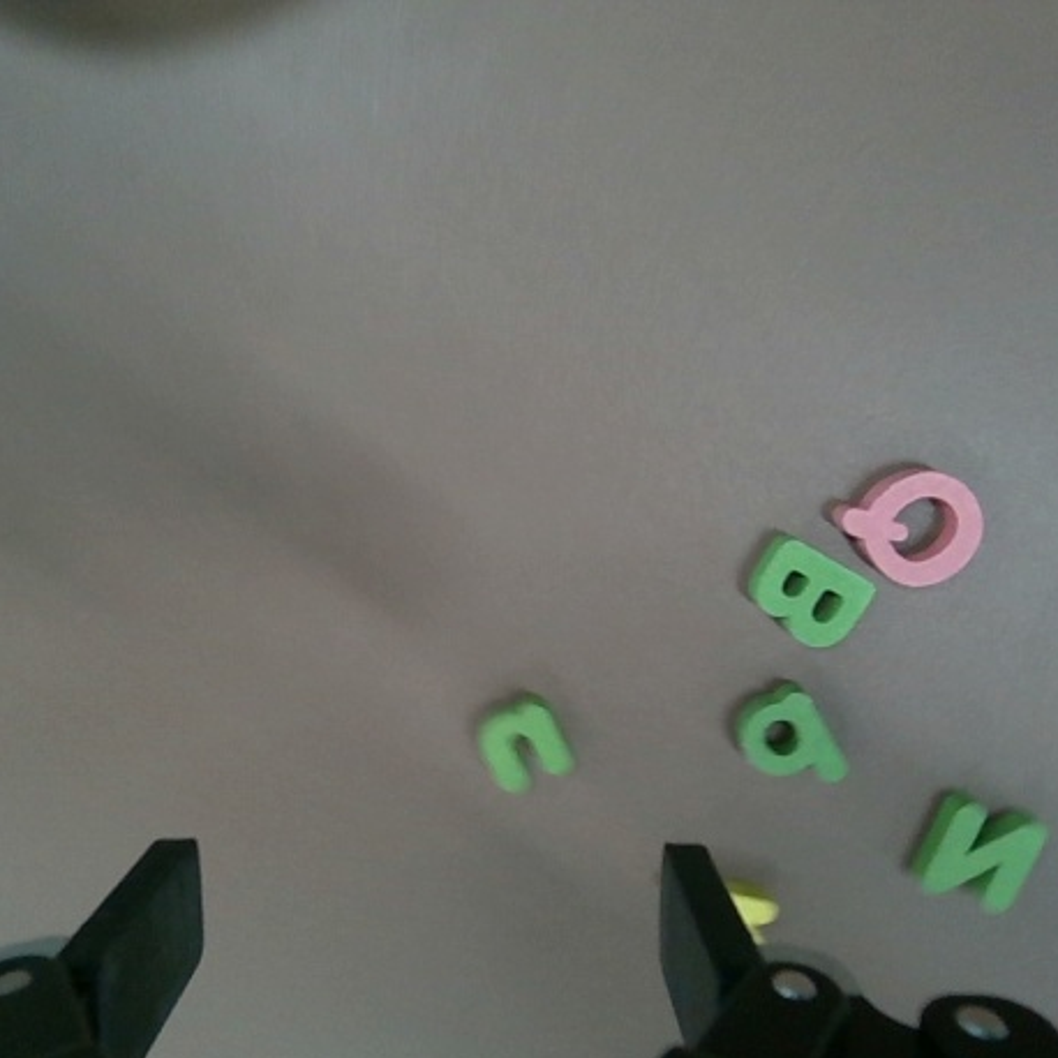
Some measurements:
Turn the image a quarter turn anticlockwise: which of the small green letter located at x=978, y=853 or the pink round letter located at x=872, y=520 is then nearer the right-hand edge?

the small green letter

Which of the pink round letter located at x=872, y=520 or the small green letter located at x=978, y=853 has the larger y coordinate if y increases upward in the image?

the pink round letter

